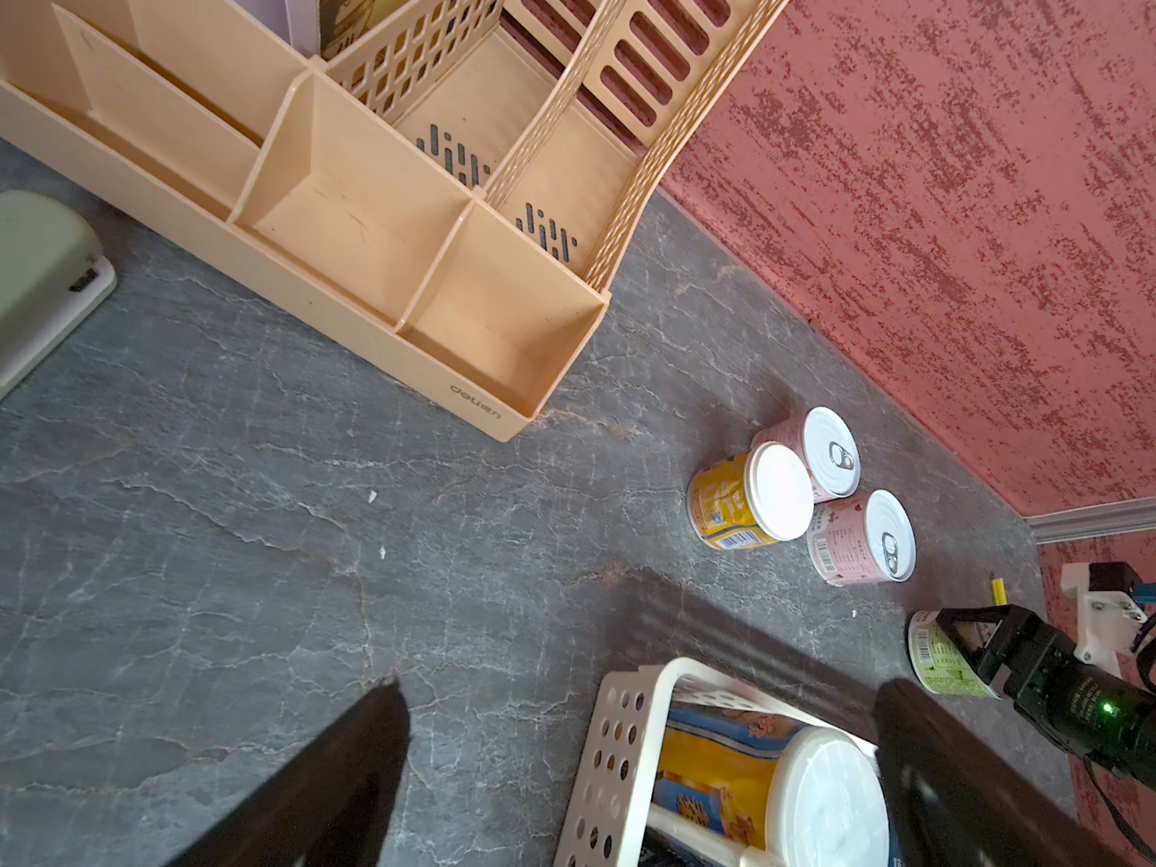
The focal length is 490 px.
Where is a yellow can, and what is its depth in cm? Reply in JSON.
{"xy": [749, 498], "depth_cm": 33.5}
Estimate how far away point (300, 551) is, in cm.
24.1
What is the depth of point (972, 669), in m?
0.42
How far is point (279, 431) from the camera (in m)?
0.25
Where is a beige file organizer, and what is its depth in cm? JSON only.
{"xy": [407, 185], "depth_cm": 24.7}
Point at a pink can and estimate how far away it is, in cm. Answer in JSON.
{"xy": [860, 537], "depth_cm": 42.1}
